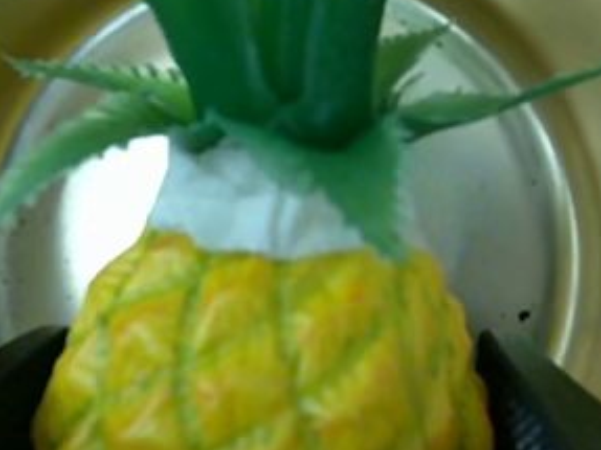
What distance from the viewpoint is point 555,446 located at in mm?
86

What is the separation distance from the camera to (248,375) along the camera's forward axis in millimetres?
87

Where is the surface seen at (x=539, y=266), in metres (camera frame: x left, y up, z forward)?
(-0.048, -0.008, 0.161)

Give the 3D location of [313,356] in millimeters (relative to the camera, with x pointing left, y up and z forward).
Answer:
(-1, -14, 87)

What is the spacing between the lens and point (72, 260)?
17.3 cm

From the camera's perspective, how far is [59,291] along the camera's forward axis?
6.82 inches

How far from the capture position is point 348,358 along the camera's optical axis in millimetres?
88

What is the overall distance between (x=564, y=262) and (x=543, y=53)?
4.3cm

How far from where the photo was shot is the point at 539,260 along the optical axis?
0.529ft

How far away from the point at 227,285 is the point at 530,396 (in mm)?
38

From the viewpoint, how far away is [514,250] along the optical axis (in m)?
0.162

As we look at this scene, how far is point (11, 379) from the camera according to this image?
105mm

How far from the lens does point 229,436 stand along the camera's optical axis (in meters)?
0.085

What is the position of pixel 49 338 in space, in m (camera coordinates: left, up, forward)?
(0.034, -0.015, 0.116)
